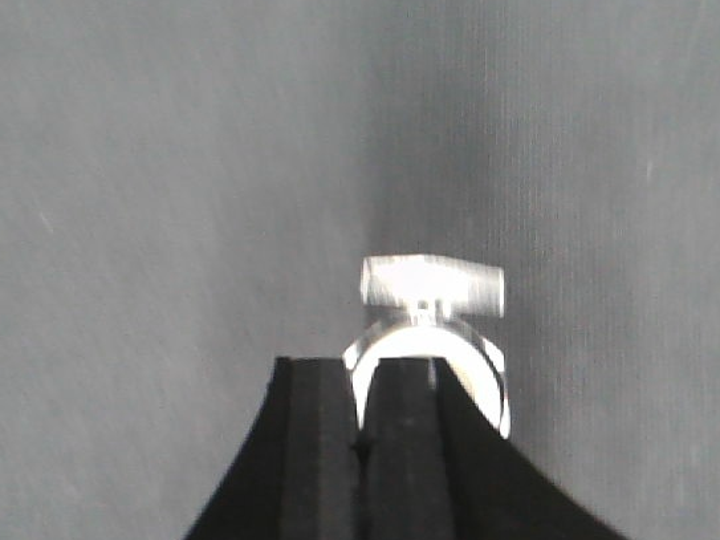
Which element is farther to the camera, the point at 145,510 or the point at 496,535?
the point at 145,510

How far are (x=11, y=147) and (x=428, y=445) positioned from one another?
29.8 centimetres

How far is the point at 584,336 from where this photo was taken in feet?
0.886

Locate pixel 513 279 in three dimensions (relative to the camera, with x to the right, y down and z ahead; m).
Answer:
(0.065, 0.004, 0.277)

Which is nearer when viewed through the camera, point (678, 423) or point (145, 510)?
point (678, 423)

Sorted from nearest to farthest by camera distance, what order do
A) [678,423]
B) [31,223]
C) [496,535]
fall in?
[496,535] < [678,423] < [31,223]

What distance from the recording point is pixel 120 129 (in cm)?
31.0

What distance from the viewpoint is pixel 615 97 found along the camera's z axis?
279 millimetres

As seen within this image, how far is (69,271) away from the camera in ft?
0.999

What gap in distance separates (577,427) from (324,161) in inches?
6.09

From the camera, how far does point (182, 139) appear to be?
1.000 ft

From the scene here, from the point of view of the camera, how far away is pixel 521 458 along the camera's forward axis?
0.283ft

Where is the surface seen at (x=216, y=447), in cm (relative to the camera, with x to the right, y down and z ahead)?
(-6.1, 7.6, 28.7)

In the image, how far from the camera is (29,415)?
0.981 feet

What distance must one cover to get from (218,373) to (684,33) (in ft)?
0.817

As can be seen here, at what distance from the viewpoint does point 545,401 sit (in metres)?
0.270

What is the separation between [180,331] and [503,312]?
0.463 ft

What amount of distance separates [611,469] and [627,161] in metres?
0.125

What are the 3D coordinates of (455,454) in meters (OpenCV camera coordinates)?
(0.012, 0.023, 0.085)

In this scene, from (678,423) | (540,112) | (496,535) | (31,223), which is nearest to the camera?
(496,535)

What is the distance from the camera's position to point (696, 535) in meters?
0.258

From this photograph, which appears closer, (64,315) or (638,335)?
(638,335)

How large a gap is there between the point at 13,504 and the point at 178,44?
221 millimetres
